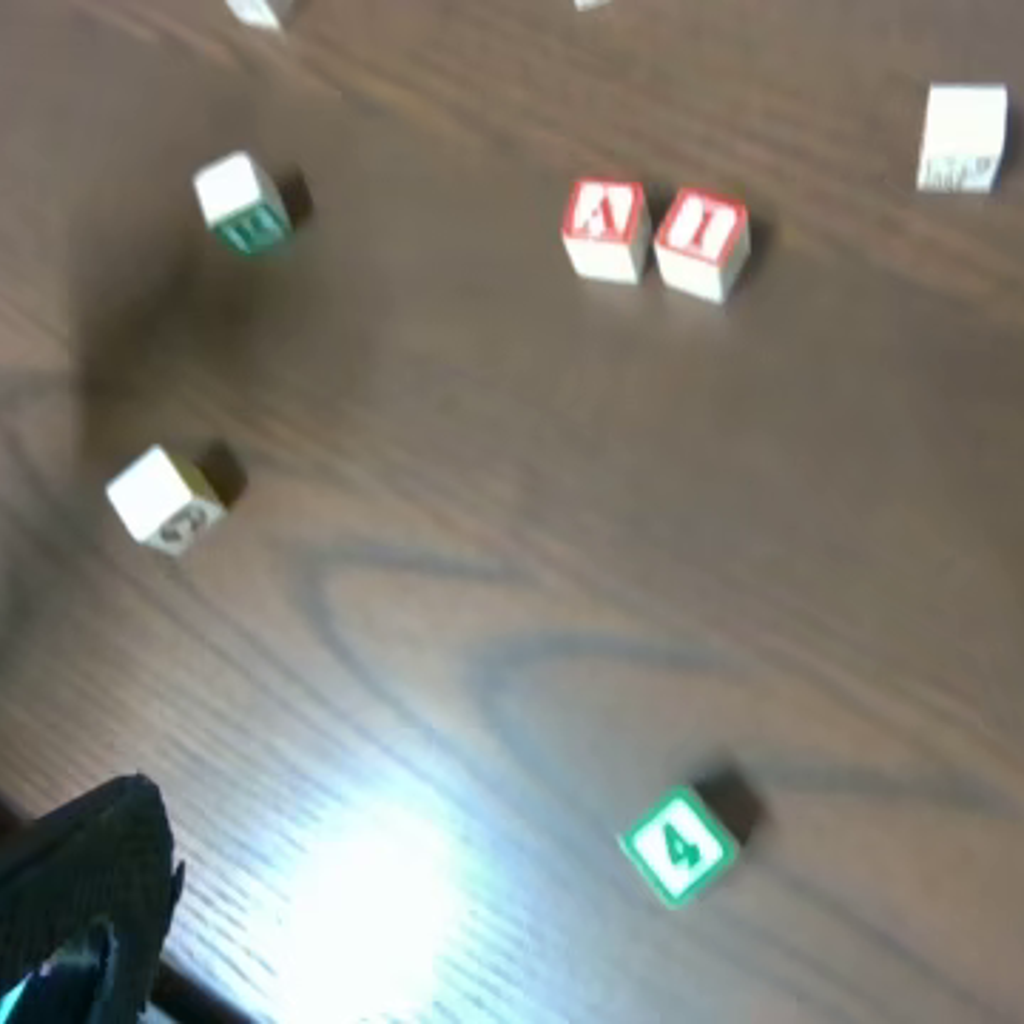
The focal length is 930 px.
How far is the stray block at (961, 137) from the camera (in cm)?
36.0
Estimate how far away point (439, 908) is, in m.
0.35
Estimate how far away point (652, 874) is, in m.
0.31
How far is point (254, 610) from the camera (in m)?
0.40
